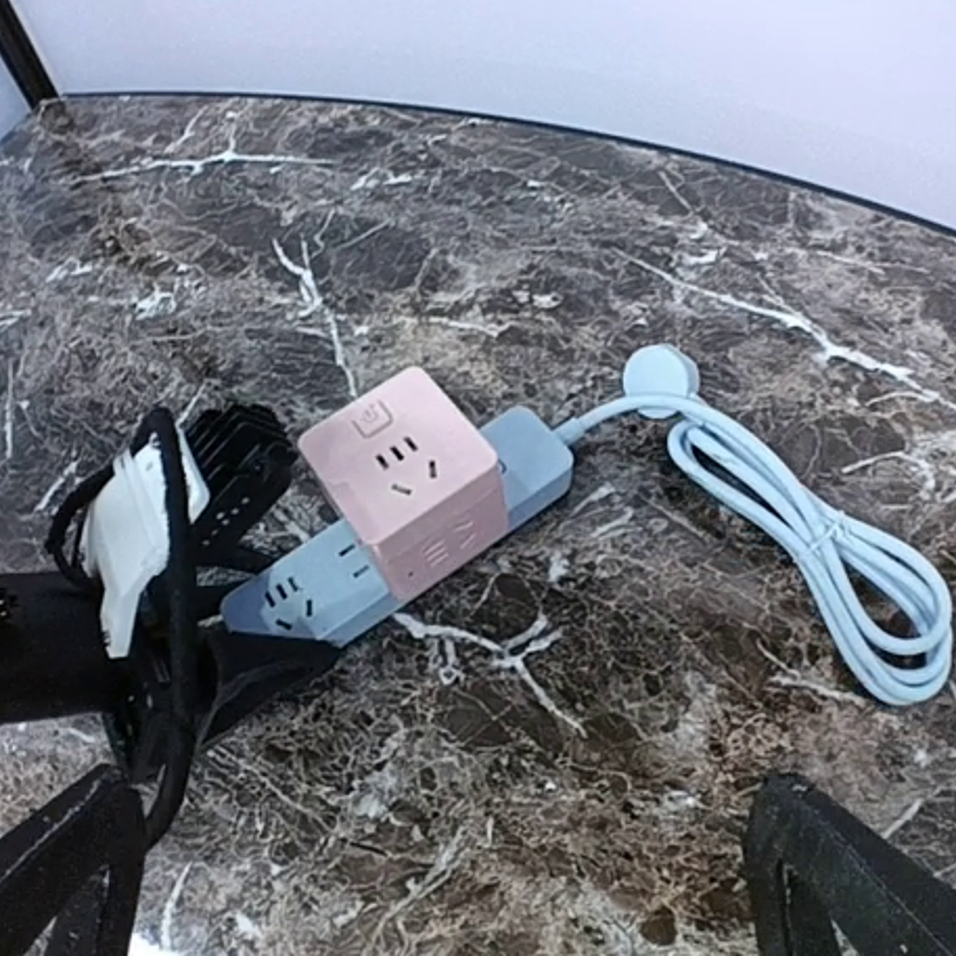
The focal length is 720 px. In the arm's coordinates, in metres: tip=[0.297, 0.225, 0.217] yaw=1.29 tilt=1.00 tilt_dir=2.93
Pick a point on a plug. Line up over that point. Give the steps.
Plug: pixel (406, 469)
Where the gripper would land: (505, 840)
Gap right in the image ≈ -0.029 m
Gap up in the image ≈ 0.131 m
Image right, in the arm's axes = (cos(yaw), sin(yaw)) = (cos(1.29), sin(1.29)) = (0.277, 0.961)
Image up, in the arm's axes = (-sin(yaw), cos(yaw)) = (-0.961, 0.277)
Move = gap right × image right + gap up × image up = -0.029 × (0.277, 0.961) + 0.131 × (-0.961, 0.277) = (-0.134, 0.008) m
New position = tip + move = (0.297, 0.225) + (-0.134, 0.008) = (0.163, 0.233) m
Distance to move = √((-0.134)² + 0.008²) = 0.134 m
Lined up before the move (within 0.02 m)? 0.134 ≥ 0.02, so no
